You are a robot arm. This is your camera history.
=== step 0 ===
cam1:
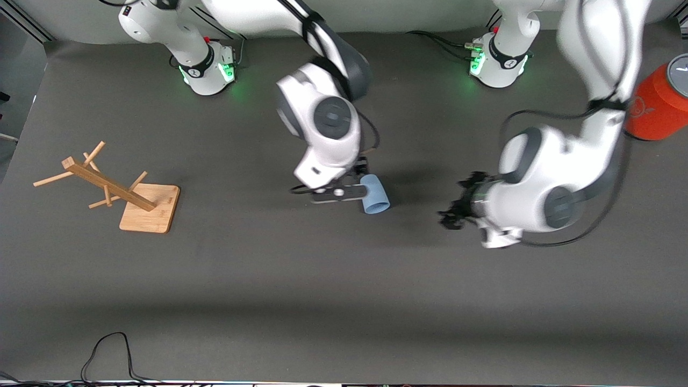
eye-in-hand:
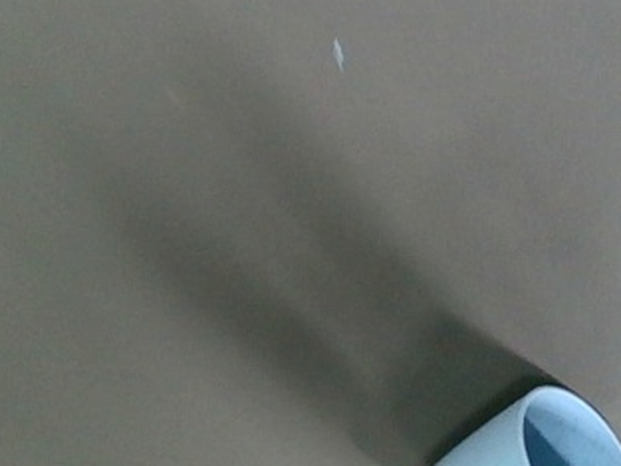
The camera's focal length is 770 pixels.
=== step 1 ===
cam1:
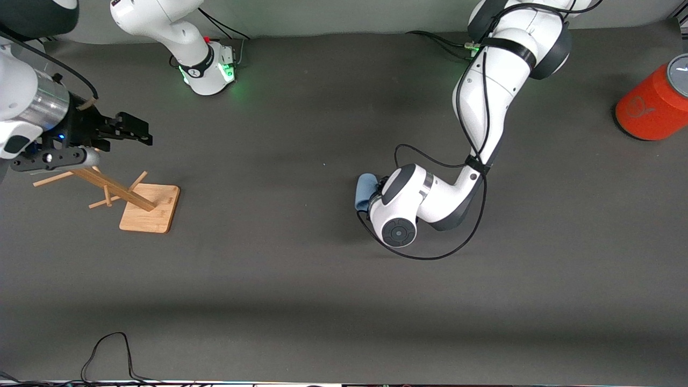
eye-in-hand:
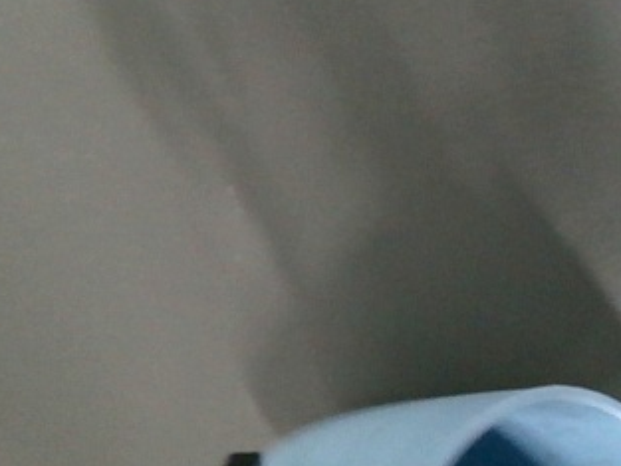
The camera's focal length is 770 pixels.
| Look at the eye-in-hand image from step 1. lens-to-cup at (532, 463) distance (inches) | 6.8 |
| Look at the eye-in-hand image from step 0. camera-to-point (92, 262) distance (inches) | 15.4 |
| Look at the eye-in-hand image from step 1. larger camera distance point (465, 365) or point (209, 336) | point (209, 336) |
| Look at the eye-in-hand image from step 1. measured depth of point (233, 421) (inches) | 10.1 |
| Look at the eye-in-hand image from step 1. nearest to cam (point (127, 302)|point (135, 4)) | point (135, 4) |
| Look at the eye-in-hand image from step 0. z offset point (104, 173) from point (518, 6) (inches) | 3.5 |
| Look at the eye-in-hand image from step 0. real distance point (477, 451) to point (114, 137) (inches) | 8.4 |
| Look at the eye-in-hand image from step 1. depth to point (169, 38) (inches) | 8.0 |
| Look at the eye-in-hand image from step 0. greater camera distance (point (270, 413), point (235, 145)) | point (270, 413) |
